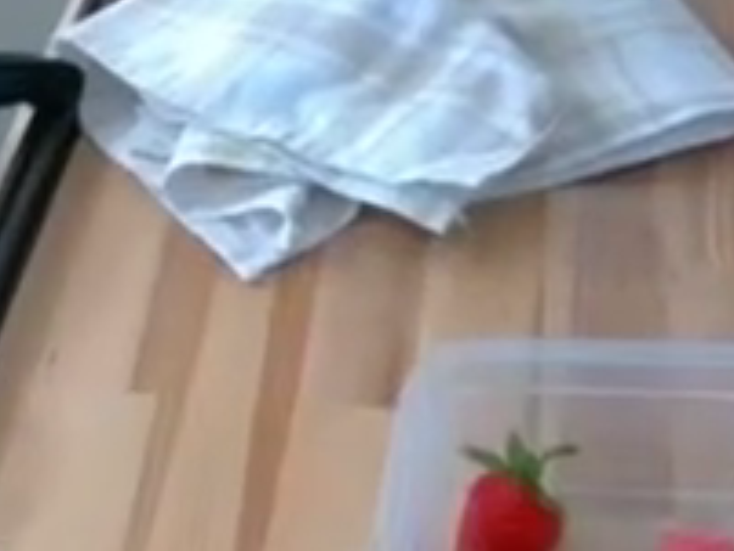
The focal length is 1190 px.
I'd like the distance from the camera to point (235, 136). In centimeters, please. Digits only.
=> 55
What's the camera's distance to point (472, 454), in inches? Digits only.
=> 16
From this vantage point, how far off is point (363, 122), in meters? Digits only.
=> 0.54
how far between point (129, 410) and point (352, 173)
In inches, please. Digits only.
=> 6
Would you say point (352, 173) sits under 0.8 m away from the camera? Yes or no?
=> yes
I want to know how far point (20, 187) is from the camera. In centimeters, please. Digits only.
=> 57
